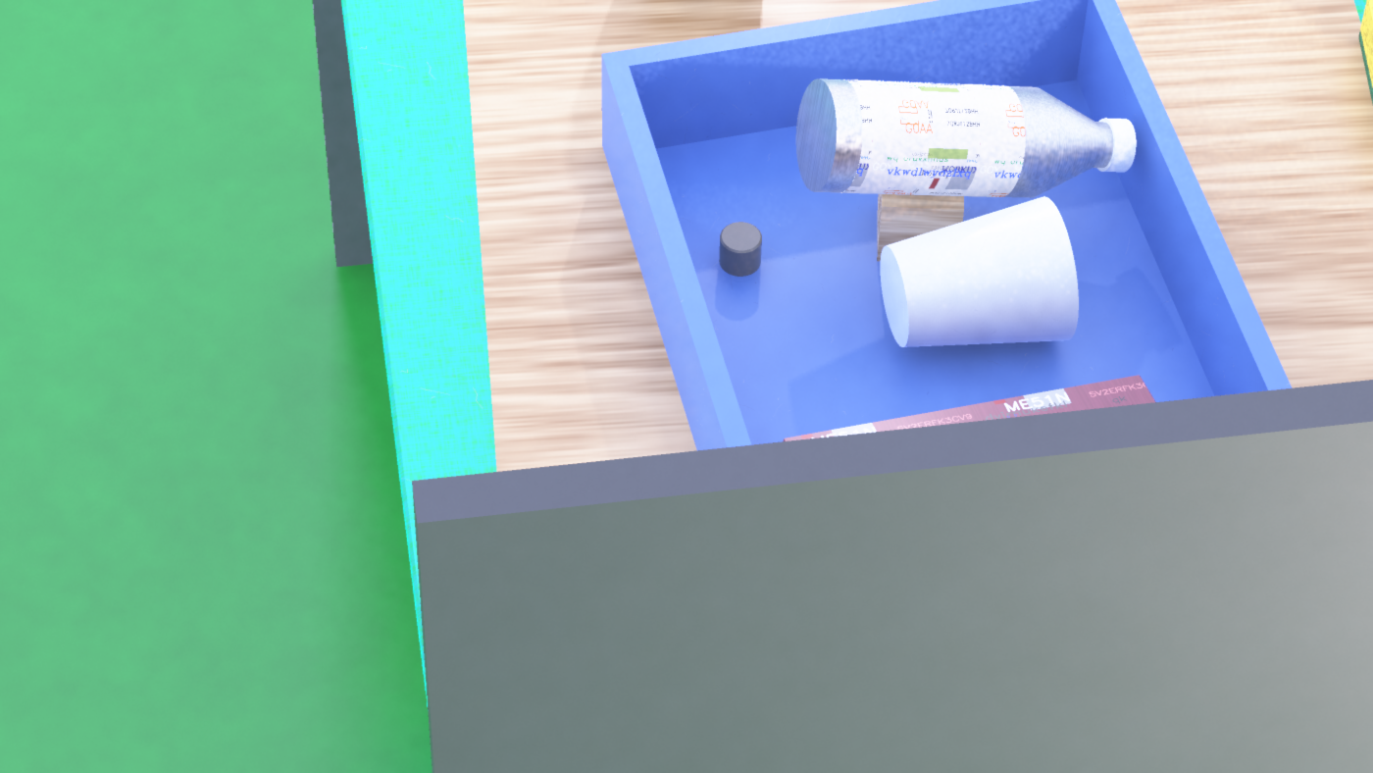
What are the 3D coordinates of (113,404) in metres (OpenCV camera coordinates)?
(-0.477, 0.015, 2.906)

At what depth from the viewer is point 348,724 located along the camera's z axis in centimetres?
270.7

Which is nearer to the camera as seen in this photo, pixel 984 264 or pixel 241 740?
pixel 984 264

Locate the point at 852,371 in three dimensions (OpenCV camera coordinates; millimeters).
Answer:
(92, -8, 1936)

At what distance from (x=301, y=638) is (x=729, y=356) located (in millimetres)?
905

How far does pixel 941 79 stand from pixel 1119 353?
0.705 feet

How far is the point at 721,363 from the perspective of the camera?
1.844m

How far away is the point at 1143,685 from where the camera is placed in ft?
4.709

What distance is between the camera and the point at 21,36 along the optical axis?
10.430 ft

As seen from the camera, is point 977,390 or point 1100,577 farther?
point 977,390

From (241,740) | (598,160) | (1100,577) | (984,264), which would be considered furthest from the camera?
(241,740)

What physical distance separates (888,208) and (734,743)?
59.2 centimetres

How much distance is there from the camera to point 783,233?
6.565ft

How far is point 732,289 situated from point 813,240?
60 mm

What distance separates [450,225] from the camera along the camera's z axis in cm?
200.6

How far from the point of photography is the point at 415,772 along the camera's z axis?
8.791 ft

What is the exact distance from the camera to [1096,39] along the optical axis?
2030 millimetres

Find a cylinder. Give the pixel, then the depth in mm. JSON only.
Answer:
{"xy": [740, 248], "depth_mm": 1964}
